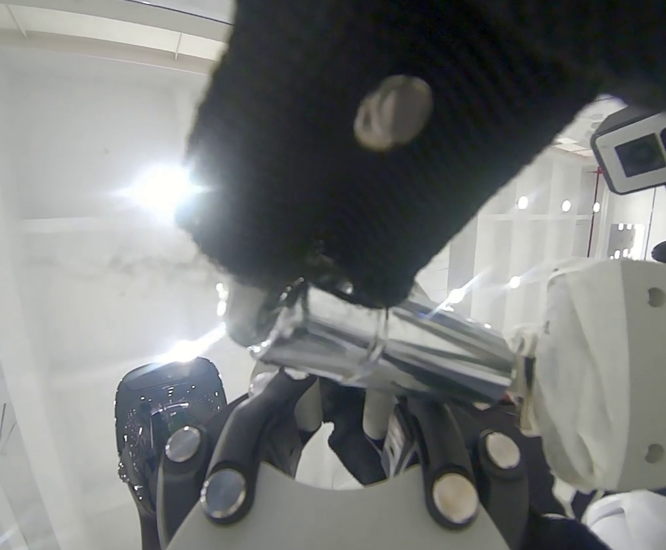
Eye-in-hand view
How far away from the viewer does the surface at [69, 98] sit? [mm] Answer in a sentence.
Looking through the camera, the surface at [69, 98] is about 3103 mm away.
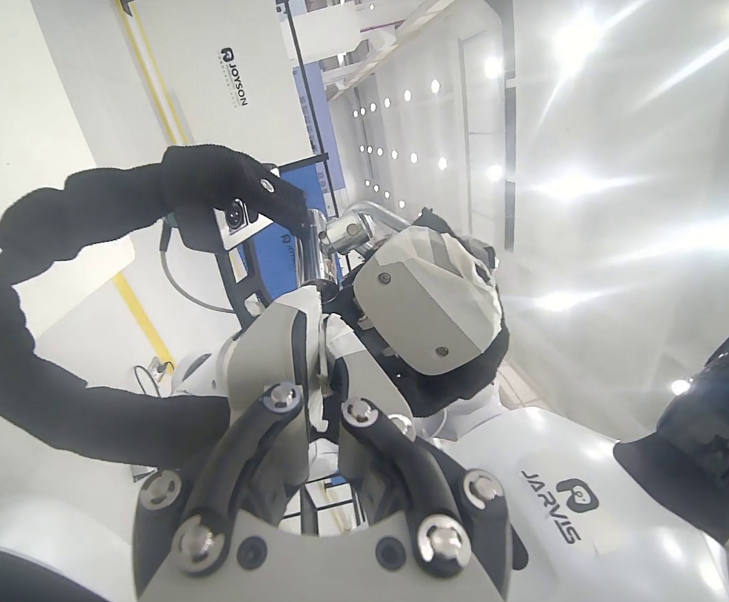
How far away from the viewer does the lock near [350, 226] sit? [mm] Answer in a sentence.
Looking through the camera, the lock near [350, 226] is about 151 mm away.
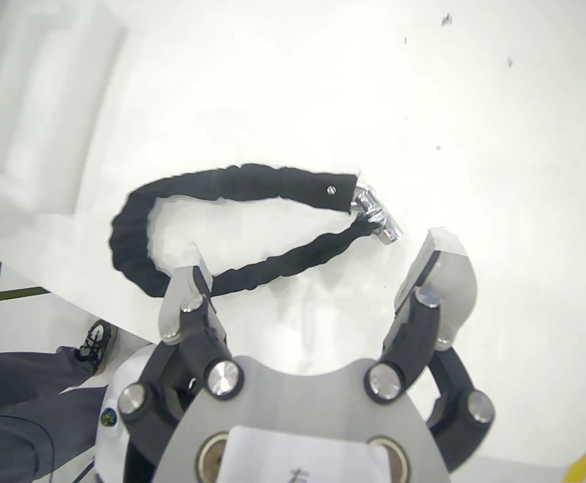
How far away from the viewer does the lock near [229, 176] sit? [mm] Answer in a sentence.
Looking through the camera, the lock near [229, 176] is about 198 mm away.
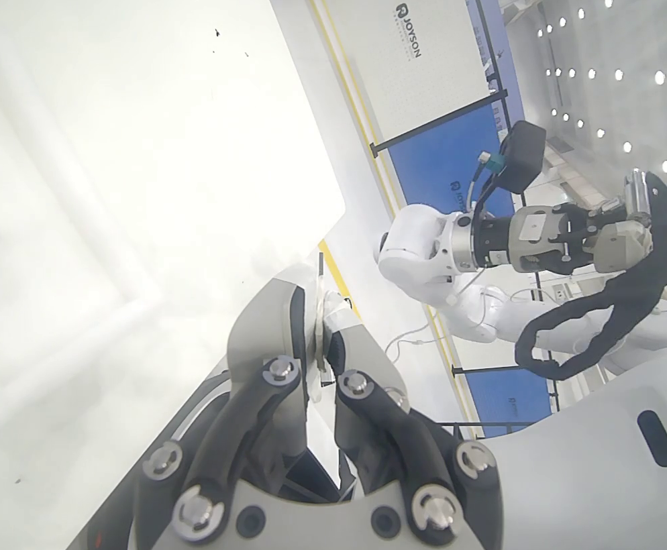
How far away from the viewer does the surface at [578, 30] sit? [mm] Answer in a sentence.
Looking through the camera, the surface at [578, 30] is about 4711 mm away.
